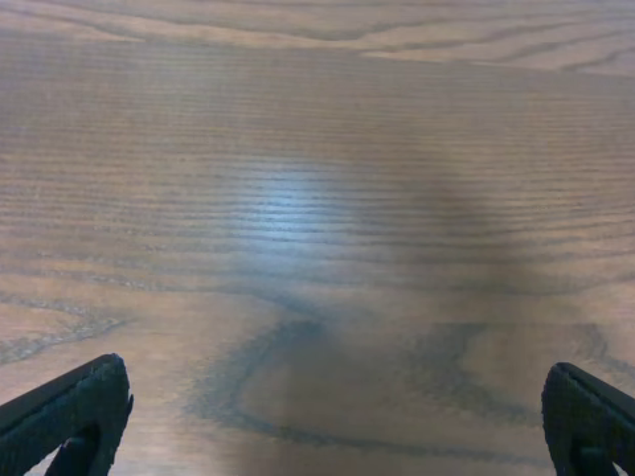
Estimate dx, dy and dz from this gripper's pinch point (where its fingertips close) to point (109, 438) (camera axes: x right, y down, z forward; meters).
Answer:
(-0.047, 0.008, -0.004)

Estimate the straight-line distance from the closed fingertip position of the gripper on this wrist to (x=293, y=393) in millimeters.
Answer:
90

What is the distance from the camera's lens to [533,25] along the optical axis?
308 mm

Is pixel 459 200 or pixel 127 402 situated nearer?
pixel 127 402

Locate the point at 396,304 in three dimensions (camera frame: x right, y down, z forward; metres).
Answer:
(0.037, 0.031, 0.199)

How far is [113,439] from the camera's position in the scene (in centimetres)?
9.3

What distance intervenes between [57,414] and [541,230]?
22.5 cm

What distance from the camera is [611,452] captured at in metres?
0.067

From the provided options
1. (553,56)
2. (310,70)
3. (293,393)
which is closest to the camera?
(293,393)

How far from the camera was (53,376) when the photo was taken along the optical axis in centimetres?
17.6

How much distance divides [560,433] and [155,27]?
30.3cm

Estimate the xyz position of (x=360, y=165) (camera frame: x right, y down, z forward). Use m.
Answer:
(0.024, -0.040, 0.236)

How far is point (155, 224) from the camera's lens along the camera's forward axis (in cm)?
21.1

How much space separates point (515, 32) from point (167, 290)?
292 millimetres

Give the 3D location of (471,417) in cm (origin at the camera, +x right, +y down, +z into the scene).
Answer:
(6.5, 7.5, 17.8)

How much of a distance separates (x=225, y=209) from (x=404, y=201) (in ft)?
0.304

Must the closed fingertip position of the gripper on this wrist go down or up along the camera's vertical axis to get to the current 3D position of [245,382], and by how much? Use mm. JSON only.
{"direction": "down", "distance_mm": 26}

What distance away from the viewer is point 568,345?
0.639 ft

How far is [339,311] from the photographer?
19.6 centimetres

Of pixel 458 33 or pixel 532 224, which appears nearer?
pixel 532 224

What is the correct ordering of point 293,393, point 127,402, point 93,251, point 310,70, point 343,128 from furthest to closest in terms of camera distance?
point 310,70
point 343,128
point 93,251
point 293,393
point 127,402

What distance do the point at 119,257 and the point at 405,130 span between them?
168mm

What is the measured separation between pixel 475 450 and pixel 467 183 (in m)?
0.135

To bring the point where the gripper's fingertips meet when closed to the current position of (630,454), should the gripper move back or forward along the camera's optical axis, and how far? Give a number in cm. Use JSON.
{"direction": "back", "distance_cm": 3.2}

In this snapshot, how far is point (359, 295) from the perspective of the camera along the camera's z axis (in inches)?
7.89

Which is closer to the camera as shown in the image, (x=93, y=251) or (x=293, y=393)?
(x=293, y=393)

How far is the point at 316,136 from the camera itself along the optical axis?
244 millimetres
